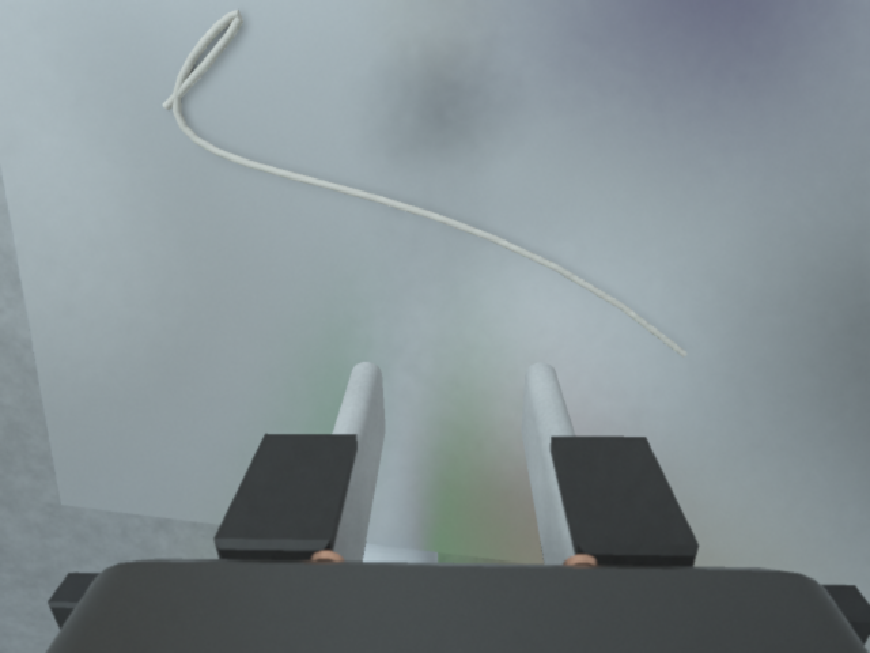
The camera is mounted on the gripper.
What is the remaining forward travel for the fingers to reach the spot at pixel (x=821, y=283)?
224 mm

What's the hand-relative offset to the spot at pixel (x=435, y=169)?
left 11 mm; up 15 mm; forward 215 mm

Along the gripper's forward direction, how far do the fingertips have left to the spot at pixel (x=840, y=139)?
221 mm

How far must the end effector travel sideways and vertically to aim directly at the spot at pixel (x=840, y=139)?
right 217 mm; up 31 mm

What lateral offset do the fingertips have to make up to be aligned with the spot at pixel (x=821, y=283)?
right 235 mm

